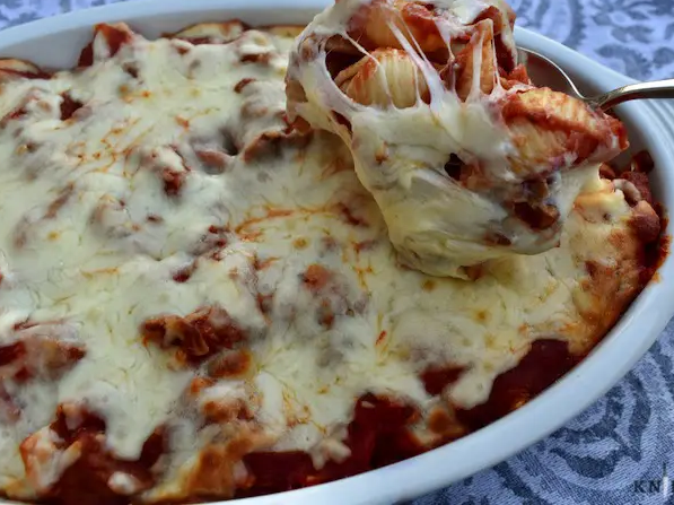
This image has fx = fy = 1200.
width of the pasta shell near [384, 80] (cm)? ~2.0 cm
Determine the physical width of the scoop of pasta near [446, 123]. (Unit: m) ~0.109 m
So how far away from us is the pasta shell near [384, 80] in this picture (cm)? ~40.9 cm
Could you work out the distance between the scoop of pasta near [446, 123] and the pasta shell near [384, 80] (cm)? ~2.8 cm
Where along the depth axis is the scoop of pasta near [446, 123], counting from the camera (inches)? ~15.7 in
